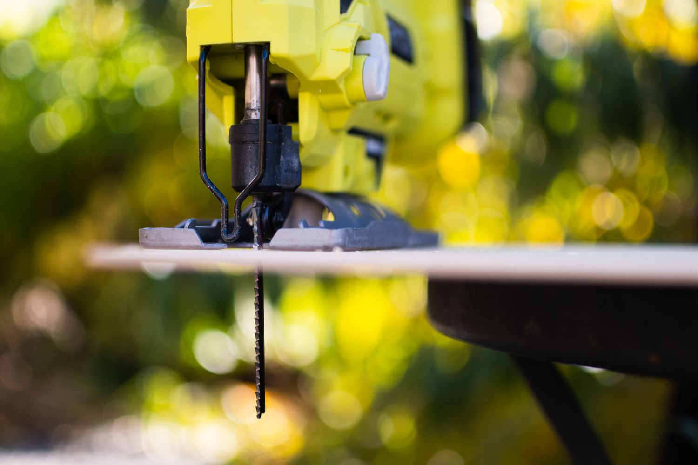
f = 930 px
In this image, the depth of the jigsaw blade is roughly 313 millimeters.
